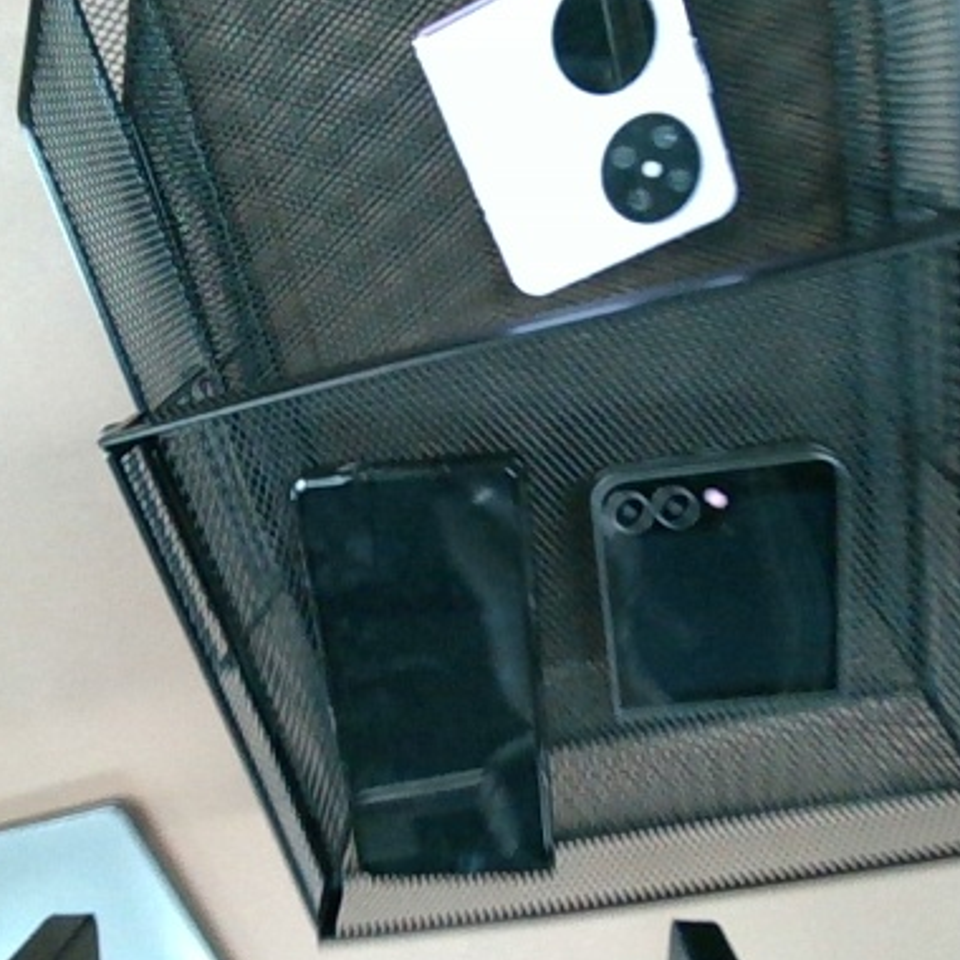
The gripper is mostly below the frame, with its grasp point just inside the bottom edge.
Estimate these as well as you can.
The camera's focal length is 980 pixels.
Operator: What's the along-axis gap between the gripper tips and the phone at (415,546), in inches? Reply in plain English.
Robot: 5.8 inches or so.
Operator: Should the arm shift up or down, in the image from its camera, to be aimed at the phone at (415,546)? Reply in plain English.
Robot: Shift up.
